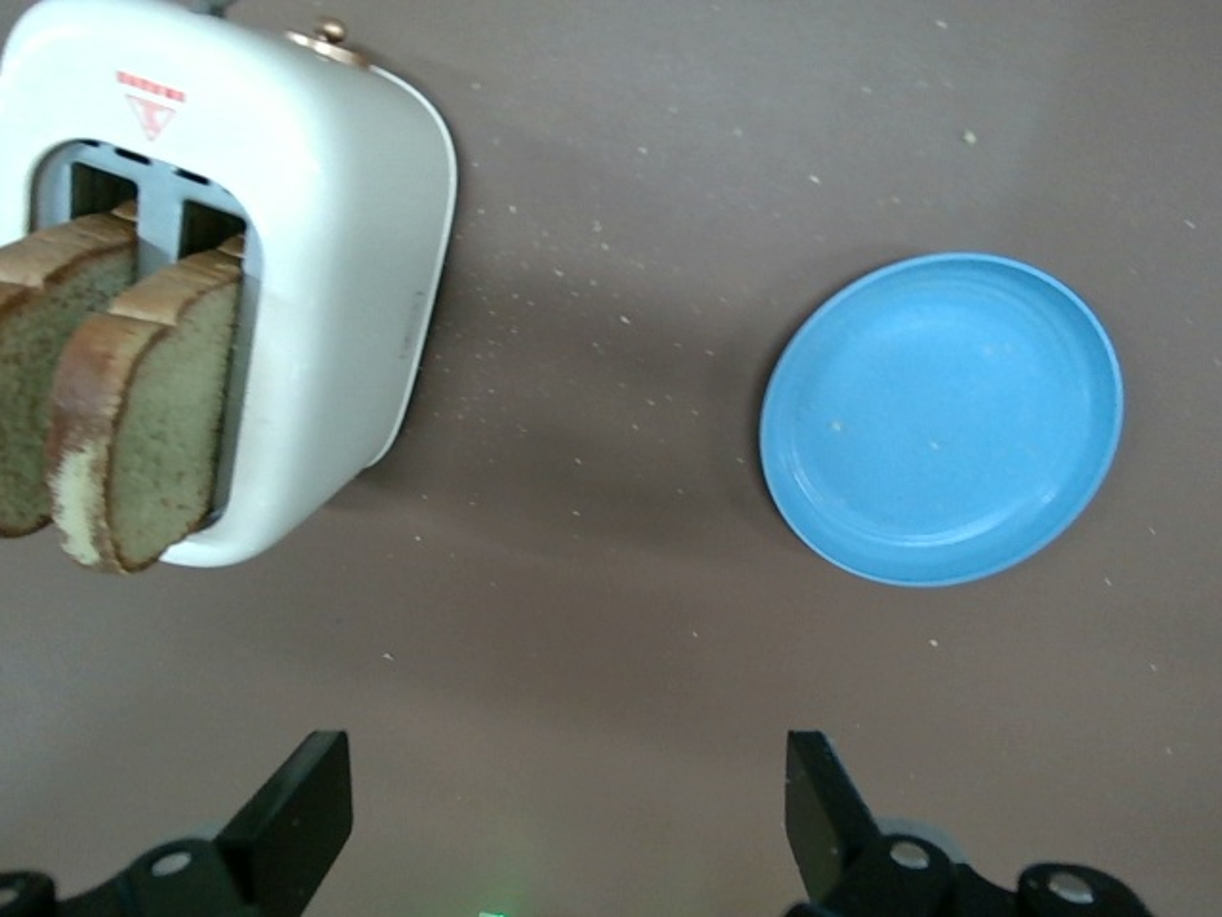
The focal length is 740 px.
Question: Does a 130 mm opening suffice to grasp the blue plate across its width?
Answer: No

Question: Which one is closer up, the slice at (138, 396) or the blue plate?
Answer: The slice

Question: I'm wondering how far the toaster at (273, 138) is from the slice at (138, 396).
Answer: ~101 mm

